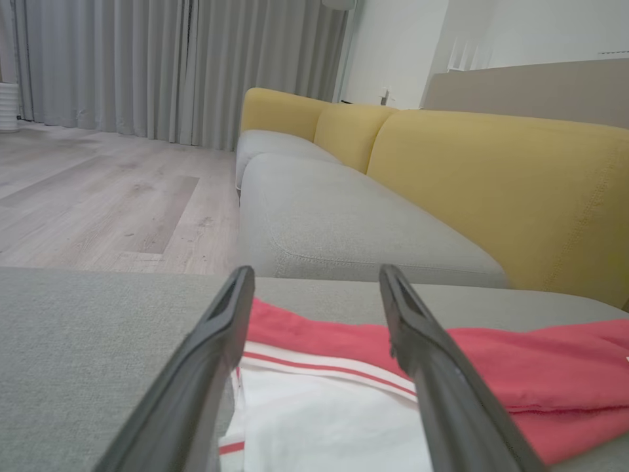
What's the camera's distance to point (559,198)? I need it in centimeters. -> 67.1 centimeters.
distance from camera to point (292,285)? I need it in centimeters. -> 39.1 centimeters.
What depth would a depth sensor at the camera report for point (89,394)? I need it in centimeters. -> 19.2 centimeters.
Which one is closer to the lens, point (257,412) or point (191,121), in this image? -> Point (257,412).
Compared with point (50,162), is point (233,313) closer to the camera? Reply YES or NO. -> YES.
